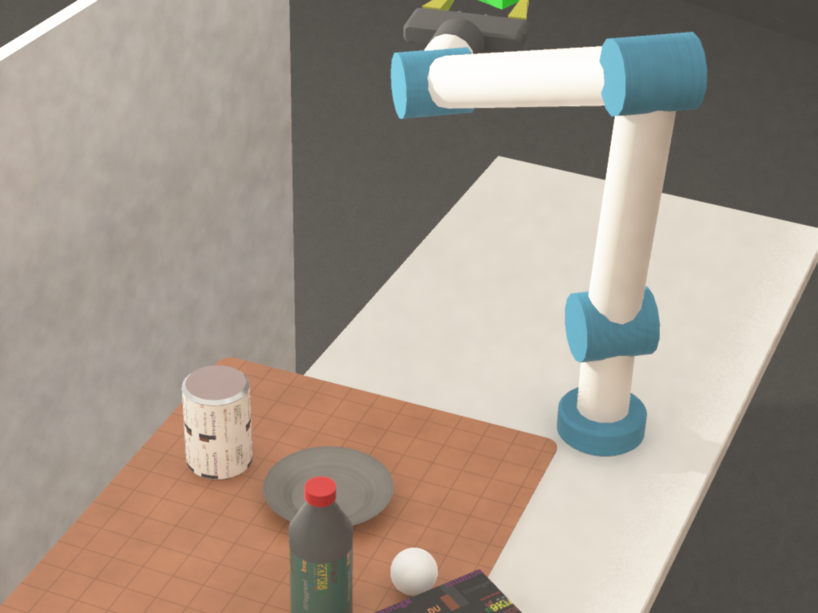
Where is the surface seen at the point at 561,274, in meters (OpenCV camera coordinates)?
(0.206, -0.042, 2.264)

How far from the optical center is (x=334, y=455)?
74.57 inches

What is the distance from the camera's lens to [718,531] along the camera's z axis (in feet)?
9.254

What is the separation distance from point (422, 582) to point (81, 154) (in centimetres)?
77.8

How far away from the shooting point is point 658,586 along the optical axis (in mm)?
1769

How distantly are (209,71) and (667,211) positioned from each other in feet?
2.246

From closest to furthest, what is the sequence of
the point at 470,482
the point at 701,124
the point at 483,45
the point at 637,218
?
the point at 637,218, the point at 470,482, the point at 483,45, the point at 701,124

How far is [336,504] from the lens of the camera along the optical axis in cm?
161.2

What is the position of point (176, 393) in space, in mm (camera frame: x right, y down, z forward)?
(-352, 131, 2553)

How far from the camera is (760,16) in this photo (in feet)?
15.116

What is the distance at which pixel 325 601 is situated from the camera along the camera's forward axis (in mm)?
1637

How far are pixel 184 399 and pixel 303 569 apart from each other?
0.297m

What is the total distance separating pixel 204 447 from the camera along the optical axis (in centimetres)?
184.8

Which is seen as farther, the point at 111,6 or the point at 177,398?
the point at 177,398

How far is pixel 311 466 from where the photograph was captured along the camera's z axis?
1884mm

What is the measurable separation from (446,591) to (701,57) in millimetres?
585

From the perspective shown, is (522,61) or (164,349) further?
(164,349)
